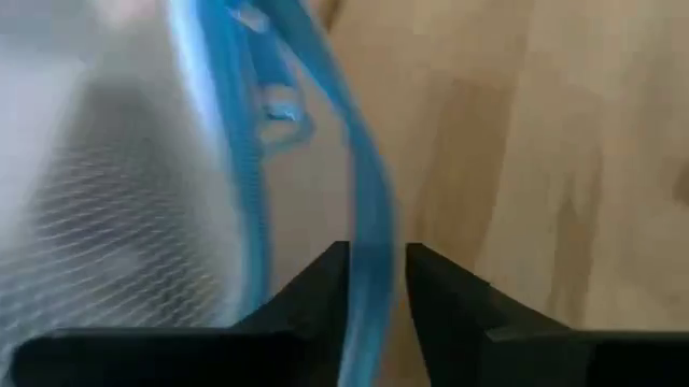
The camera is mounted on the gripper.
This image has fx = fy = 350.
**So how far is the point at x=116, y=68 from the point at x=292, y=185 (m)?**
Around 0.095 m, point to point.

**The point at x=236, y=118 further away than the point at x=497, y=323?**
yes

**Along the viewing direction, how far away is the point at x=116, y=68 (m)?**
0.153 m or so.

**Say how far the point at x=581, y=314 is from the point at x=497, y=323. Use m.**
The distance is about 0.106 m.

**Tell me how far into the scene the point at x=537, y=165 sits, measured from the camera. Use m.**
The depth is 0.153 m.

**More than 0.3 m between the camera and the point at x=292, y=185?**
no

